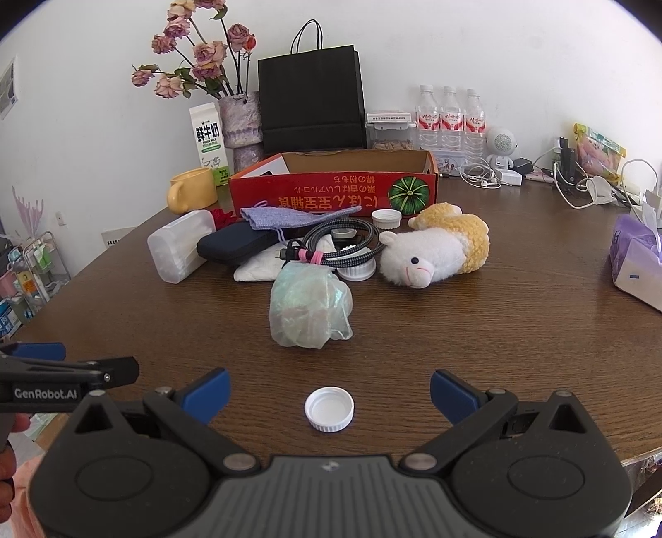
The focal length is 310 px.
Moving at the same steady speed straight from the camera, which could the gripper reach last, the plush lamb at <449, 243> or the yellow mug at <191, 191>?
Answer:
the yellow mug
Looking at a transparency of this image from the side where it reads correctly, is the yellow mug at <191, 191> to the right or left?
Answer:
left
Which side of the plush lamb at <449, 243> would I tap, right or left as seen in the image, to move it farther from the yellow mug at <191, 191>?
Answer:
left
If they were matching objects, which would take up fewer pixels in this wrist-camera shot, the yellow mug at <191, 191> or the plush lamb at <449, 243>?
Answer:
the yellow mug
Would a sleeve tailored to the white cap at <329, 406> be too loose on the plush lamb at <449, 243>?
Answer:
no
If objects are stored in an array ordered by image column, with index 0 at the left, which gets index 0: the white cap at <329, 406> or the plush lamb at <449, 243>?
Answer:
the white cap
